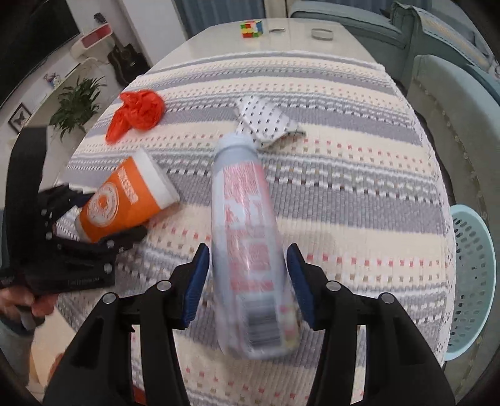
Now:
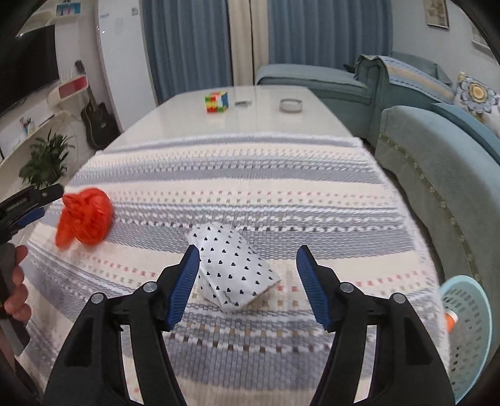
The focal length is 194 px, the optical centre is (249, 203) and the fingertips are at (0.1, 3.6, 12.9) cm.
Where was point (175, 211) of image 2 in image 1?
[221, 98]
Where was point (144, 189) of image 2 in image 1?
[193, 88]
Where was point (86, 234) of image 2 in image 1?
[142, 120]
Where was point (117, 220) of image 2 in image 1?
[169, 110]
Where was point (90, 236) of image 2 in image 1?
[146, 122]
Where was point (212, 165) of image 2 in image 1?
[251, 70]
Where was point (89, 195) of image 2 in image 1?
[144, 93]
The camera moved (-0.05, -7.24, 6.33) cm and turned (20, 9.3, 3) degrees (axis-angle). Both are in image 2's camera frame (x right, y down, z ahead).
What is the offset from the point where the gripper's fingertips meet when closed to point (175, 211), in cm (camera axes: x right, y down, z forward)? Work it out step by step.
Same point in image 1: (221, 98)
Lens distortion: too large to triangulate
Depth by eye ≈ 23.4 cm
Right of the camera ≈ -9.5 cm
Down from the camera ≈ 1.1 cm
Offset = (right, down, depth) − fingertips = (-9.5, 1.1, 23.4) − (0.1, 3.6, 12.9) = (-9.6, -2.5, 10.5) cm
Between the fingers? no
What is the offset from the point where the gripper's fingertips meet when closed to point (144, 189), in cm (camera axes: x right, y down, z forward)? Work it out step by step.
Same point in image 1: (193, 88)
Lens distortion: too large to triangulate
Depth by eye ≈ 27.3 cm
Right of the camera ≈ -16.7 cm
Down from the camera ≈ -2.1 cm
Offset = (right, down, depth) − fingertips = (-16.7, -2.1, 27.3) − (0.1, 3.6, 12.9) = (-16.8, -5.7, 14.4) cm
Between the fingers? no
